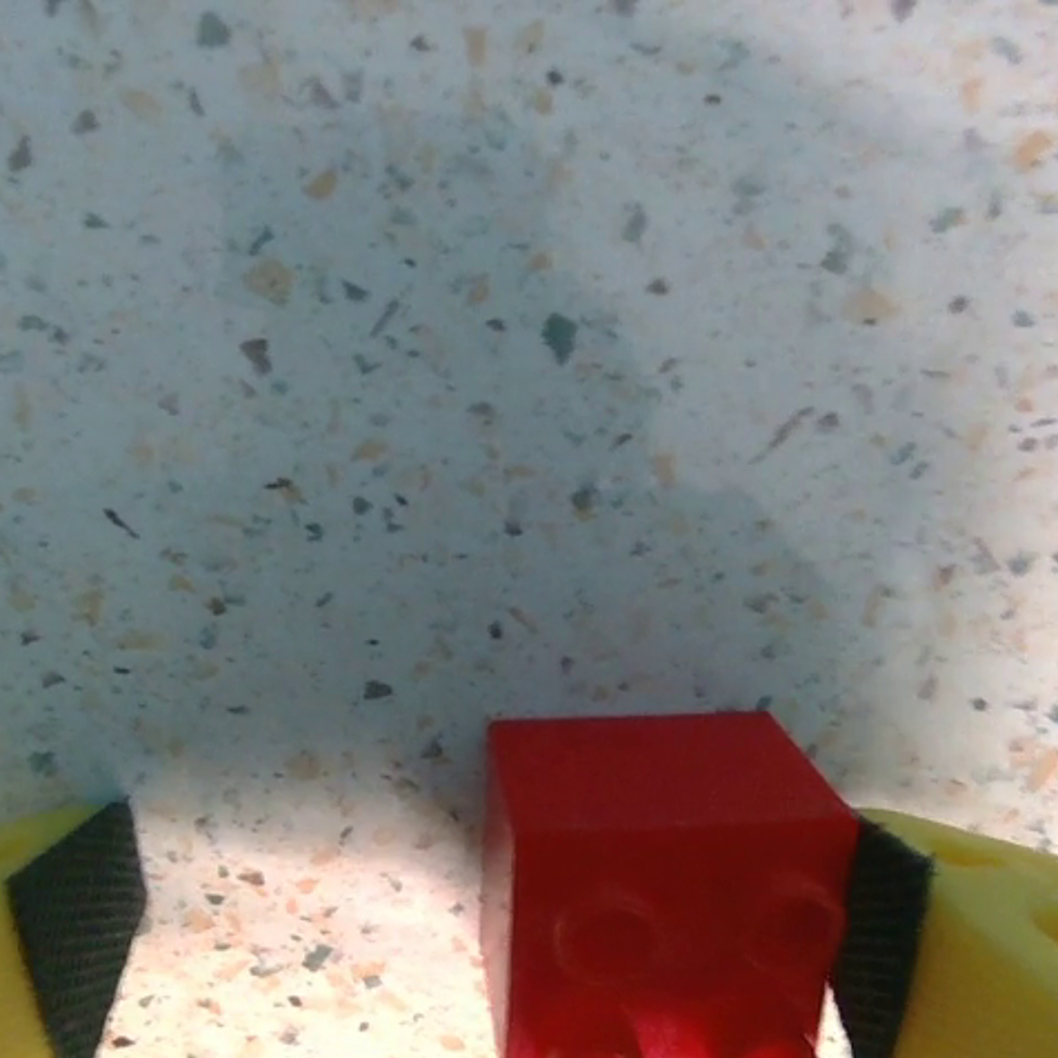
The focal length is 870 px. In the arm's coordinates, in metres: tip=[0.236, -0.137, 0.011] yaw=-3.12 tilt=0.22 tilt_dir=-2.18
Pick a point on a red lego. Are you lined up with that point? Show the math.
Red lego: pixel (670, 854)
Spot straight below the gripper: (471, 850)
Offset right in the image ≈ 0.015 m
Offset up in the image ≈ 0.010 m
Image right, in the arm's axes = (cos(yaw), sin(yaw)) = (cos(-3.12), sin(-3.12)) = (-1.000, -0.022)
Image up, in the arm's axes = (-sin(yaw), cos(yaw)) = (0.022, -1.000)
Move = offset right * image right + offset up * image up = 0.015 * (-1.000, -0.022) + 0.010 * (0.022, -1.000) = (-0.015, -0.010) m
Goal = tip + move = (0.236, -0.137) + (-0.015, -0.010) = (0.221, -0.147) m
Length of the move = sqrt((-0.015)^2 + (-0.010)^2) = 0.018 m
Lined up (within 0.02 m)? 0.018 < 0.02, so yes
